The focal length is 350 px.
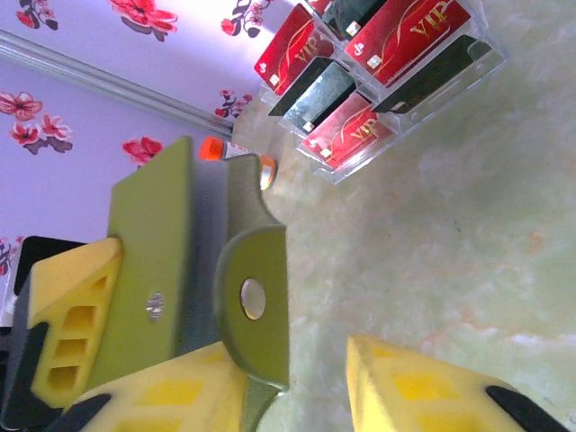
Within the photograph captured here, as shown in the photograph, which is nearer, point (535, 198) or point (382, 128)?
point (535, 198)

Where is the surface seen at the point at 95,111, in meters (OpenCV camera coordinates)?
(-0.394, -0.214, 0.703)

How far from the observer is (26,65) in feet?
2.146

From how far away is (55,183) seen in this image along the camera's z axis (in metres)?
0.636

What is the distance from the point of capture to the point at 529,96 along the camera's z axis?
231 millimetres

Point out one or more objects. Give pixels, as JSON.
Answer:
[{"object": "clear tray", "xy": [468, 67]}]

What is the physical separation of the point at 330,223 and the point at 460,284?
6.53 inches

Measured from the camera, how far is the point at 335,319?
0.342 m

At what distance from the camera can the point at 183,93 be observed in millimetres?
747

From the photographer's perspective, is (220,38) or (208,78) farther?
(208,78)

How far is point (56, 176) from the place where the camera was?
0.640 metres

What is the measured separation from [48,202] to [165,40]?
359 millimetres

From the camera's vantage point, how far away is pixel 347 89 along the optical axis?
0.329 meters

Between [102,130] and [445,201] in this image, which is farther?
[102,130]

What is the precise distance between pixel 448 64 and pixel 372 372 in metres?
0.275

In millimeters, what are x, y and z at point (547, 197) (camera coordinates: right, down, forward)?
(154, -11, 208)

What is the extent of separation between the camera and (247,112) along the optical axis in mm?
710

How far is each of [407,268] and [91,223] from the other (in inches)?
23.48
